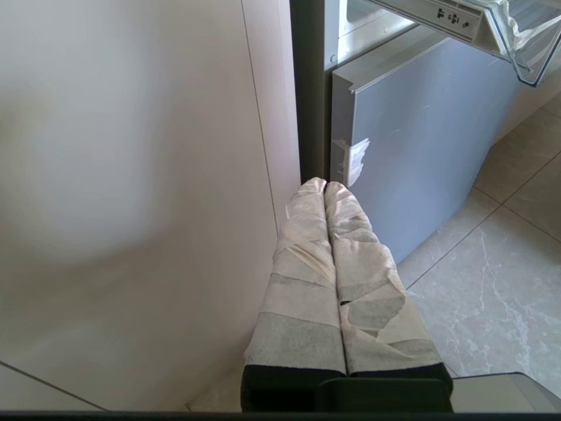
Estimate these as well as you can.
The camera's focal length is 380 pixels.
depth reading for the fridge at pixel x=418, y=134 = 71.5 cm
less depth (the spot at x=393, y=51 vs the spot at x=145, y=364) = the spot at x=393, y=51
farther of the spot at x=470, y=305 and the spot at x=492, y=162 = the spot at x=492, y=162
the spot at x=201, y=41 distance from lens = 41.5 cm
range offset the spot at x=516, y=210 behind the spot at x=172, y=72 = 89.4 cm
the fridge at pixel x=418, y=134 → the spot at x=145, y=364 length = 68.6 cm
the spot at x=393, y=51 / the spot at x=492, y=162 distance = 108.1 cm
direct distance the spot at x=516, y=210–the spot at x=201, y=41 = 128.1 cm
